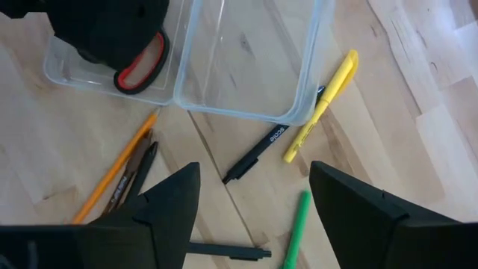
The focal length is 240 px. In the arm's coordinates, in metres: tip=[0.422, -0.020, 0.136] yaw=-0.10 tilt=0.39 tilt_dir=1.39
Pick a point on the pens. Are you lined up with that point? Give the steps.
Pens: pixel (257, 152)
Going straight down, the gripper lands at: (243, 156)
Error right in the picture ~ 0.015 m
Error up in the picture ~ 0.003 m
Picture right, in the arm's axes = (cos(yaw), sin(yaw)) = (cos(-0.10), sin(-0.10)) = (0.995, -0.100)
Picture up, in the arm's axes = (-sin(yaw), cos(yaw)) = (0.100, 0.995)
Move = error right * picture right + error up * picture up = 0.015 * (0.995, -0.100) + 0.003 * (0.100, 0.995) = (0.015, 0.001) m
New position = tip + move = (0.422, -0.020) + (0.015, 0.001) = (0.437, -0.019) m
Distance to move = sqrt(0.015**2 + 0.001**2) = 0.015 m
Lined up (within 0.02 m)? 0.015 < 0.02, so yes
